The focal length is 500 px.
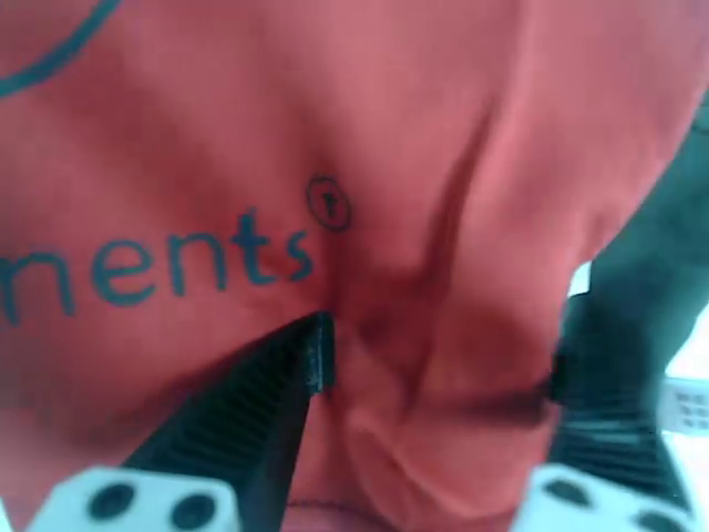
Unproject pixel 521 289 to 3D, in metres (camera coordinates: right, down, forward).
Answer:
(0.039, 0.006, 0.124)

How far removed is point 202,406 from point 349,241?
5.3cm

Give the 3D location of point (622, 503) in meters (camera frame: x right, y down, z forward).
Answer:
(0.038, 0.035, 0.073)

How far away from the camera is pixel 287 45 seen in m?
0.109

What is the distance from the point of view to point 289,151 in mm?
117

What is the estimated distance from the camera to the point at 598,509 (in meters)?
0.072

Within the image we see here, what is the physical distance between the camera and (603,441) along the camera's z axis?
3.50 inches

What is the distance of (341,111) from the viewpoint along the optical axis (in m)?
0.115

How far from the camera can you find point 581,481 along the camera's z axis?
0.251 feet

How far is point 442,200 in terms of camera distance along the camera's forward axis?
0.126m

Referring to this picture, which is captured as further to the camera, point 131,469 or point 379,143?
point 379,143

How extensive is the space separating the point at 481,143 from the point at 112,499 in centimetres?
10.5

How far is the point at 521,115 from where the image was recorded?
0.123 metres

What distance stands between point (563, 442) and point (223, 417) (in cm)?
6.3

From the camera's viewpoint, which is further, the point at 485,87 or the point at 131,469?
the point at 485,87

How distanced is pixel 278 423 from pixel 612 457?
60 millimetres

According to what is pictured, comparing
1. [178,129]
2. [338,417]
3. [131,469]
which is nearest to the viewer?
[131,469]
